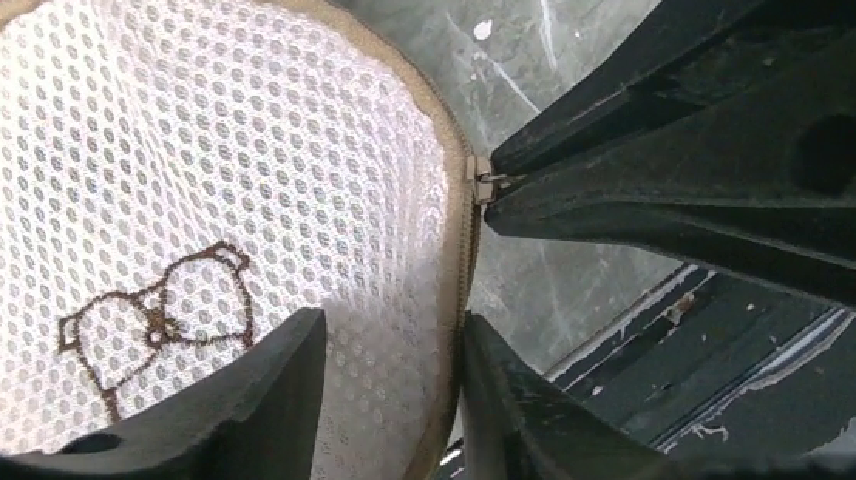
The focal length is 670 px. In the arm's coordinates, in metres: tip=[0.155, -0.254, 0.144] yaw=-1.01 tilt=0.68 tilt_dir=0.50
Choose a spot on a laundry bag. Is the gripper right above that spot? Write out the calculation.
Laundry bag: pixel (178, 162)
Going straight down, the gripper lands at: (392, 323)
Error right in the picture ≈ -0.048 m
Error up in the picture ≈ 0.035 m
Picture right, in the arm's axes = (cos(yaw), sin(yaw)) = (cos(-1.01), sin(-1.01)) = (0.532, -0.847)
Picture up, in the arm's axes = (-sin(yaw), cos(yaw)) = (0.847, 0.532)
Move = error right × picture right + error up × picture up = -0.048 × (0.532, -0.847) + 0.035 × (0.847, 0.532) = (0.004, 0.059) m
New position = tip + move = (0.155, -0.254) + (0.004, 0.059) = (0.159, -0.195) m
Length of the move = √(0.004² + 0.059²) = 0.059 m
Lined up (within 0.02 m)? 0.059 ≥ 0.02, so no
